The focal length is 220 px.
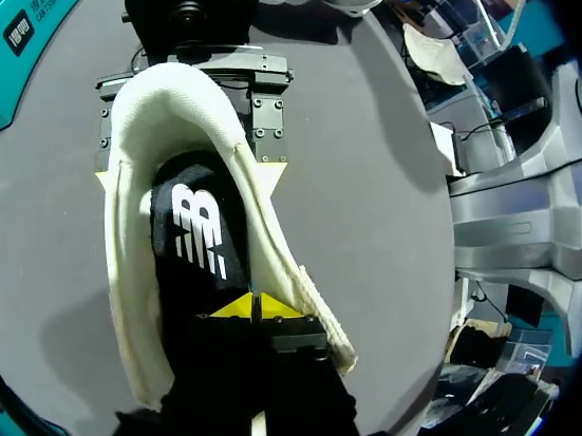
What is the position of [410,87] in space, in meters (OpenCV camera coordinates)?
(0.216, -0.224, 0.301)

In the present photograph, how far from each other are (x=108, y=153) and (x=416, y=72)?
6.661 ft

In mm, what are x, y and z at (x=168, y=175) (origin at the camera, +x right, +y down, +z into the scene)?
(-76, -26, 122)

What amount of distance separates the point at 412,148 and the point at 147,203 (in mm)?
315

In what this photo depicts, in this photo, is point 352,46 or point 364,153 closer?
point 364,153

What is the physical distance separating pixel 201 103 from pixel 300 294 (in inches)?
3.30

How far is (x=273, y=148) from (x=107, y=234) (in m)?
0.103

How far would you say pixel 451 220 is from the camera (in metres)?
0.297

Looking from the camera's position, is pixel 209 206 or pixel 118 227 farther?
pixel 209 206

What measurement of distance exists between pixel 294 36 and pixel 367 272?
301 millimetres

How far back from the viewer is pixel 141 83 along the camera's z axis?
0.047 m

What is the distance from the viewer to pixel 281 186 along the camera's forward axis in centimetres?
19.3

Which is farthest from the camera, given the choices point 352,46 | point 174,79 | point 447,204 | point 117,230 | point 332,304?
point 447,204

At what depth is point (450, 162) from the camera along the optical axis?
0.709 m

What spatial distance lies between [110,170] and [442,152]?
93.1 centimetres

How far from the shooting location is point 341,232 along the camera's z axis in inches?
8.29

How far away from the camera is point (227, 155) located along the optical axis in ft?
0.278

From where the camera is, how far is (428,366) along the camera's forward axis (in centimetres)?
26.2

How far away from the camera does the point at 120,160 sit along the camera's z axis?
0.070 m

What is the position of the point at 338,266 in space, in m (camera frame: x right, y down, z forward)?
(0.046, 0.046, 0.206)

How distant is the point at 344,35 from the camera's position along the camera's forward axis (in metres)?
0.260

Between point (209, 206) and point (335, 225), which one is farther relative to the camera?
point (335, 225)

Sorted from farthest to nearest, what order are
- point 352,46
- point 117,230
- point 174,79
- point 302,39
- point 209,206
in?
point 352,46 > point 302,39 > point 209,206 > point 117,230 > point 174,79
